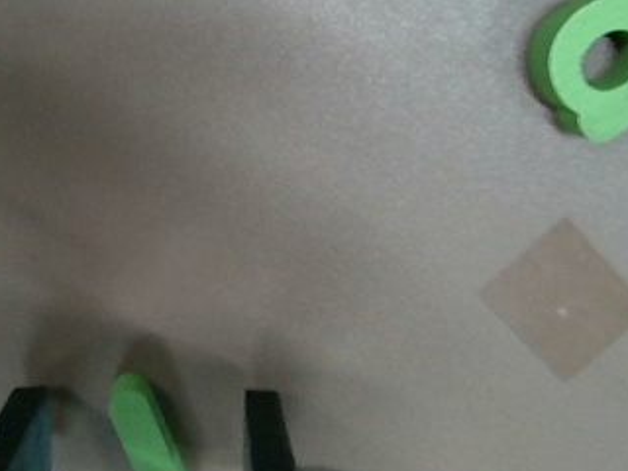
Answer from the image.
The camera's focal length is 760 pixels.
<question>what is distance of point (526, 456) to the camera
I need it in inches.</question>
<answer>7.1</answer>
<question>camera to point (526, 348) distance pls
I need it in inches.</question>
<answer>6.7</answer>
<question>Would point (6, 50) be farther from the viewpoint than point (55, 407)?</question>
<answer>No</answer>
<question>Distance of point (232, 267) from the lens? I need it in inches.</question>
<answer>6.0</answer>
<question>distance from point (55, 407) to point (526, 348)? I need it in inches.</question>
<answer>3.9</answer>
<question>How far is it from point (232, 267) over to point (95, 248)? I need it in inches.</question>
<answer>1.1</answer>
